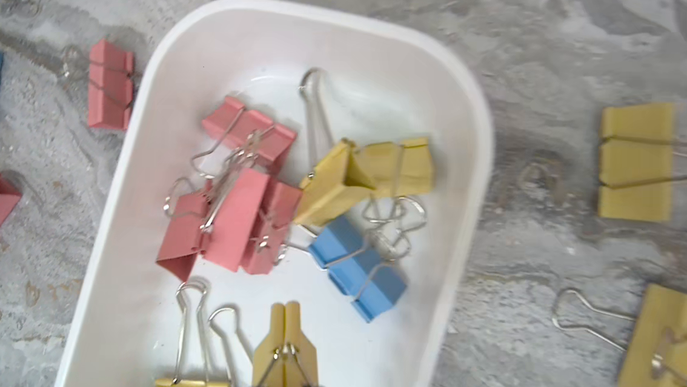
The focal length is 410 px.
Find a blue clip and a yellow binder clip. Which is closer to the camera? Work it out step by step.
Blue clip: pixel (362, 275), depth ≈ 21.4 cm
Yellow binder clip: pixel (665, 363), depth ≈ 17.7 cm
Depths: 17.7 < 21.4
Answer: yellow binder clip
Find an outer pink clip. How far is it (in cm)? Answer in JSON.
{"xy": [112, 62], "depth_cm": 26.6}
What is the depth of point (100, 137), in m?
0.29
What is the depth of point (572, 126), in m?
0.21
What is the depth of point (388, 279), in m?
0.22
